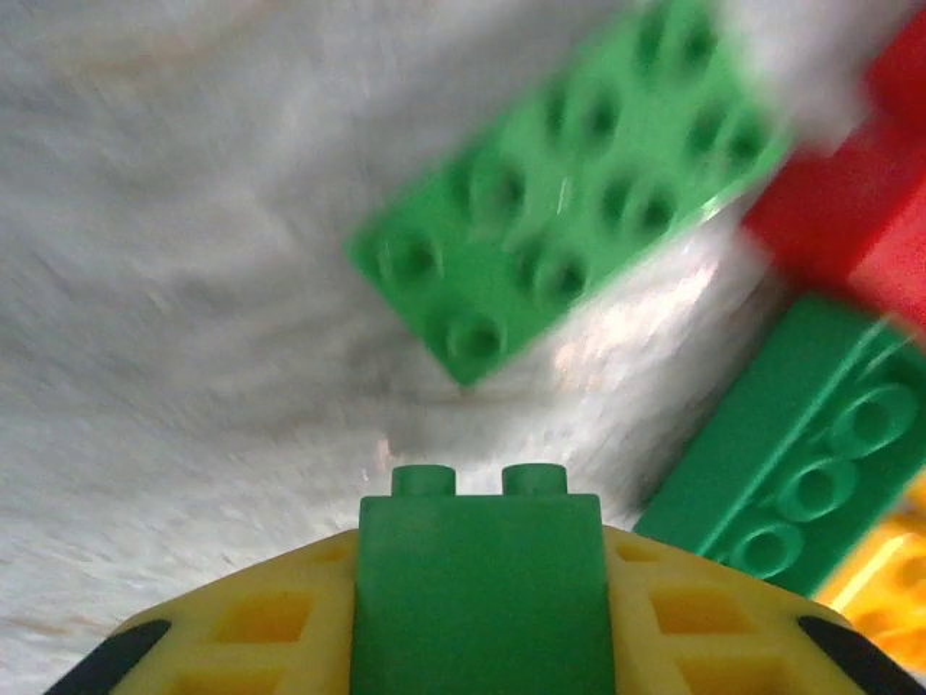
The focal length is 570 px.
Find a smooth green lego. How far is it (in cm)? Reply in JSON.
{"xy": [483, 590], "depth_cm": 6.6}
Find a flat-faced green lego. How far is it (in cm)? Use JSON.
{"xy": [618, 155], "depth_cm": 8.3}
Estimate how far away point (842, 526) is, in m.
0.112
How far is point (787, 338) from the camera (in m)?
0.110
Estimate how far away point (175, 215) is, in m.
0.097
